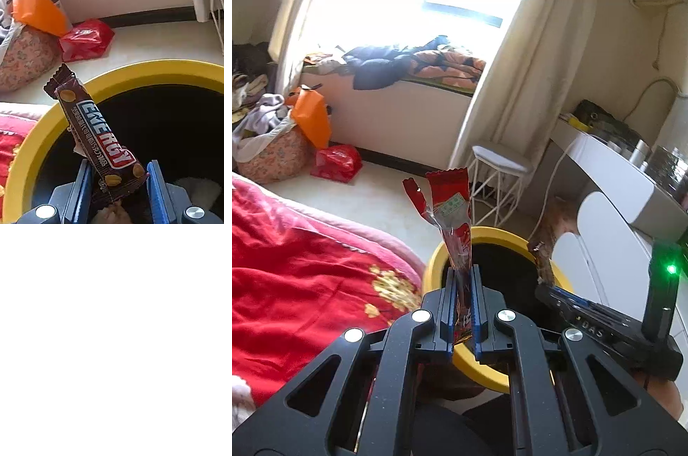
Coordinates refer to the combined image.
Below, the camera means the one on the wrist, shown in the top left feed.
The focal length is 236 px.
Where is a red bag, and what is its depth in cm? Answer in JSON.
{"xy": [85, 40], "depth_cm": 142.2}
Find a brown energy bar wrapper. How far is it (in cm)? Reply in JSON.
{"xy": [97, 133], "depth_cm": 11.7}
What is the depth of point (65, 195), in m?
0.09
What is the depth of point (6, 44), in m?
1.31
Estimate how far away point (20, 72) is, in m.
1.45
